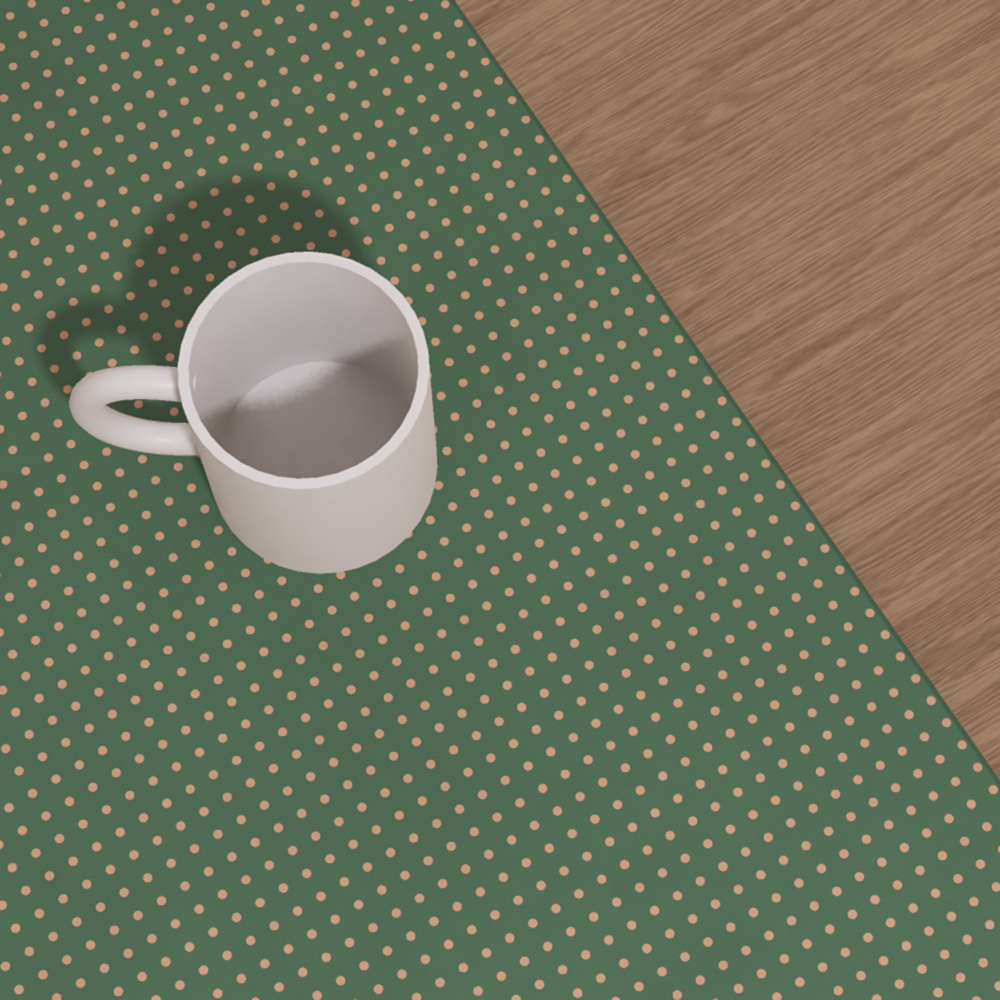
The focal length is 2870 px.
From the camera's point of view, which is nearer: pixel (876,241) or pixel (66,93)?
Pixel (66,93).

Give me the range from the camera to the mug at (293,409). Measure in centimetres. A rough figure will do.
Around 90 cm.

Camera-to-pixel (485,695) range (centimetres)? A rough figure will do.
Around 88 cm.

